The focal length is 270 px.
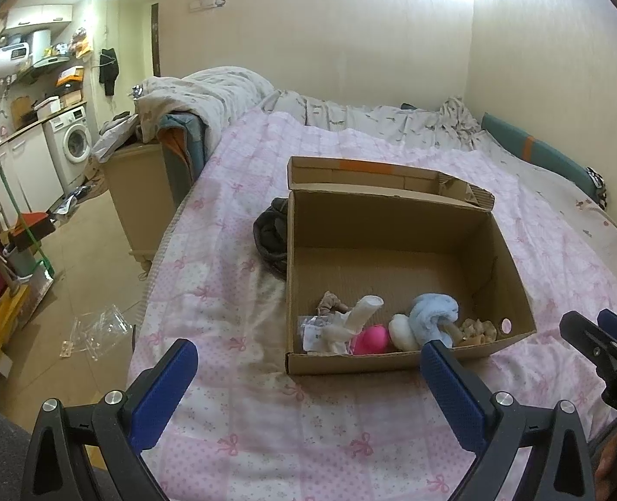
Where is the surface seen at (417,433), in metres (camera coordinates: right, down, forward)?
(0.112, 0.185, 0.208)

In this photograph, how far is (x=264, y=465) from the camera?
180mm

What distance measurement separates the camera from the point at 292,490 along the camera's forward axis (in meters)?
0.162

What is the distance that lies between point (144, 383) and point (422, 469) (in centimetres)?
26.2

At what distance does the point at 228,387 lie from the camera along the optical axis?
0.239m

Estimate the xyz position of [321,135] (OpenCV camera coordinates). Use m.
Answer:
(0.046, -0.410, 0.887)

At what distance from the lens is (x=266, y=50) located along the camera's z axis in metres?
1.280

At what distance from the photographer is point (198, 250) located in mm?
394

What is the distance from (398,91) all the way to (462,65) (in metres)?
0.572

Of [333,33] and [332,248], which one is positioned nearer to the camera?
[332,248]

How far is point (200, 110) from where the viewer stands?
1.574 ft

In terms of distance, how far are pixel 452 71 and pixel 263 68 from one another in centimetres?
128.4

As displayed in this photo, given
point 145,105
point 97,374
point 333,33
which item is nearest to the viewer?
point 145,105

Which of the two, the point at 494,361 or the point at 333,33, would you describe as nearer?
the point at 494,361

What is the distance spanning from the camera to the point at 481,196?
1.129 ft

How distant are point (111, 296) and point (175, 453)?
1.077 meters

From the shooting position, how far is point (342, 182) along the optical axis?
0.469 m
